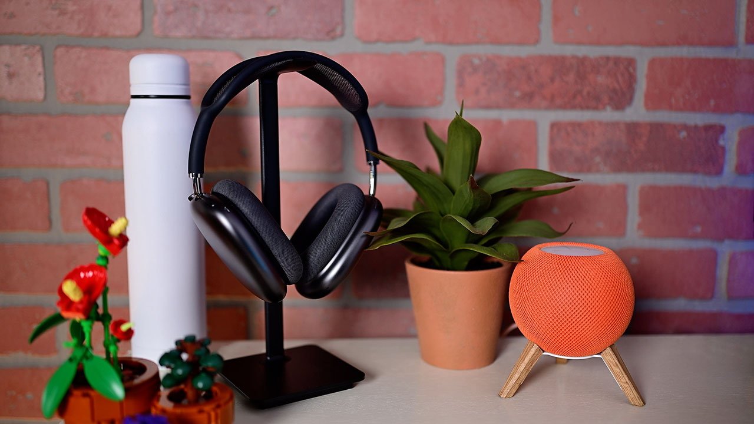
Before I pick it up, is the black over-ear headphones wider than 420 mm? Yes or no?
no

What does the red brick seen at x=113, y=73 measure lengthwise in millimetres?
174

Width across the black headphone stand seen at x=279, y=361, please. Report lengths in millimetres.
96

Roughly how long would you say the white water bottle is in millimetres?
246

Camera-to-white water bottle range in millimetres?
718

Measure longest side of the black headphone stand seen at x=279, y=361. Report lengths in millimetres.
269

